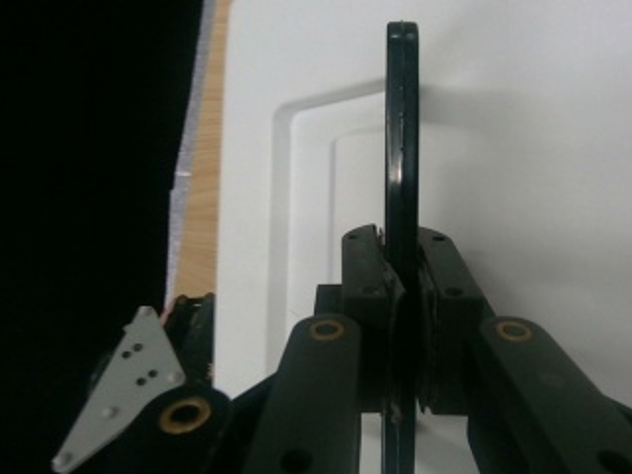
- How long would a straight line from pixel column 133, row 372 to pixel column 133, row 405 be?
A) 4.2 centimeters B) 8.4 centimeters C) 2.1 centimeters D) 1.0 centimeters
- C)
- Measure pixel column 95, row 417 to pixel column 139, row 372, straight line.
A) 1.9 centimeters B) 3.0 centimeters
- B)
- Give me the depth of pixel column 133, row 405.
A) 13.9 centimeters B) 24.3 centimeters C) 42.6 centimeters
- B)
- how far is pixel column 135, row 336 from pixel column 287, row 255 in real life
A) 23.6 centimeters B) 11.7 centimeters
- B)
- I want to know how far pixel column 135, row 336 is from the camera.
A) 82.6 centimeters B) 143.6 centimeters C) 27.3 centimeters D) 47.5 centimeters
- C)
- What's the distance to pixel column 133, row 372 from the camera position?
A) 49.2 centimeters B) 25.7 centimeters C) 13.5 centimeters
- B)
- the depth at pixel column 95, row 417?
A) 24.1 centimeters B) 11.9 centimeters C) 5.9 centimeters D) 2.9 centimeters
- A)
